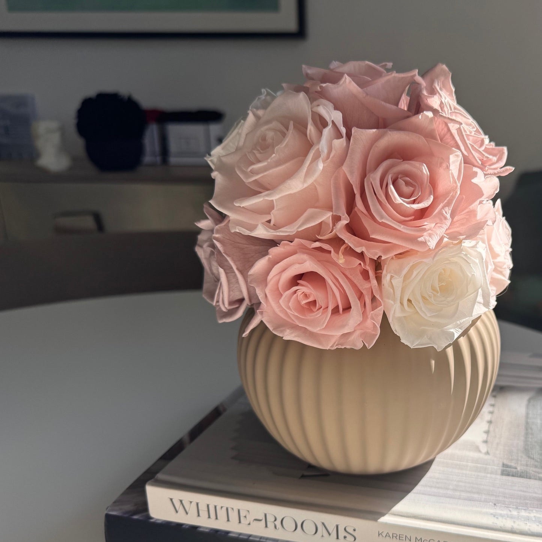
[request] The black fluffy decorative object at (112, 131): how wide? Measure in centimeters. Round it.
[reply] About 16cm
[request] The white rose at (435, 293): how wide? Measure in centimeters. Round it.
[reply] About 7cm
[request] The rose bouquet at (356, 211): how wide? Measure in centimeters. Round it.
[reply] About 18cm
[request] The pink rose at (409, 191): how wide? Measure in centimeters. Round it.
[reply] About 9cm
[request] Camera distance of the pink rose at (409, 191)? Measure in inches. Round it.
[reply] About 21in
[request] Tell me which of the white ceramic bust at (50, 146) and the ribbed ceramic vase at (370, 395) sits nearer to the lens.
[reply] The ribbed ceramic vase
